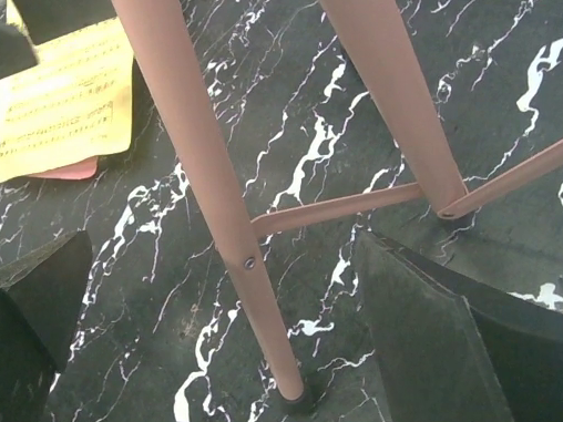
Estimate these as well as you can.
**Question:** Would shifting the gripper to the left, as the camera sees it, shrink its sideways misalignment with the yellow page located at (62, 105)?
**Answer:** Yes

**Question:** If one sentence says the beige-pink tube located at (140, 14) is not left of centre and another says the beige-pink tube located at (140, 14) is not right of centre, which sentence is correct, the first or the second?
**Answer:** The second

